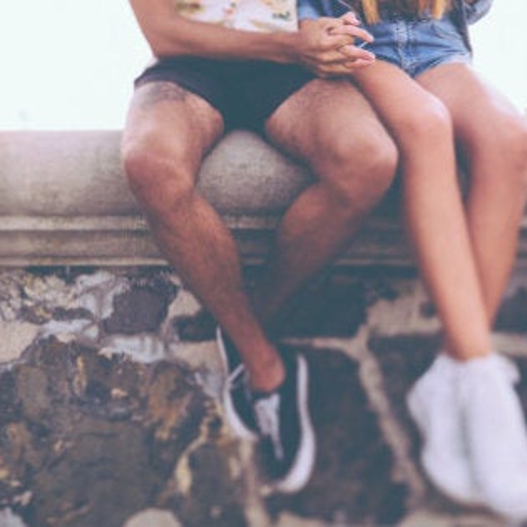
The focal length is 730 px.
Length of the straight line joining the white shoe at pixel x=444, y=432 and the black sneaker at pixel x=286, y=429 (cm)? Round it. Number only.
27
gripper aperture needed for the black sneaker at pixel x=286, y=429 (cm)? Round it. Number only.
10
